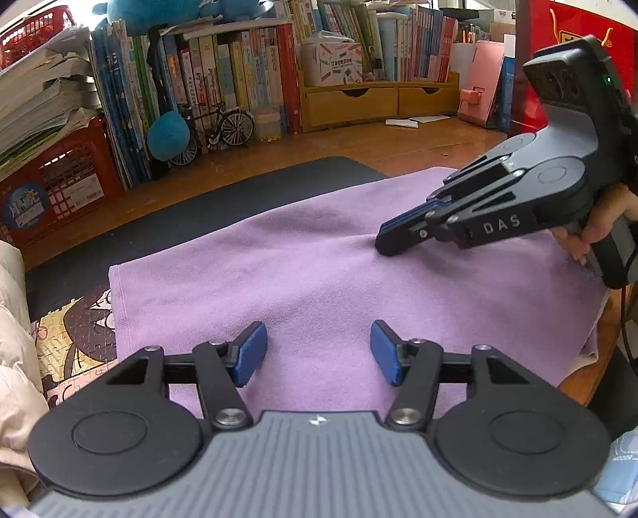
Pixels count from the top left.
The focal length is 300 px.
Pick the nearer of point column 512, row 382 and point column 247, row 108. Tell me briefly.
point column 512, row 382
what depth is point column 566, row 246 at
Report lengths in m. Tell me briefly.
Looks like 0.158 metres.
What's the distance to point column 526, row 346 from the camera position in m? Tell me briefly.
0.137 metres or so.
From the camera, how far is point column 104, row 294 in m? Tell me briefly.
I'd say 0.219 metres.
Looking at this photo, what's the depth of point column 366, row 21 in m? Tell me briefly.
About 0.526 metres.
Estimate how far point column 512, row 382 lies from point column 244, row 314 in the physical scene. Report lengths in m. Tell me briefly.
It comes to 0.138 metres.
Say the depth of point column 244, row 314. Report lengths in m. Tell me briefly.
0.165 metres, roughly.
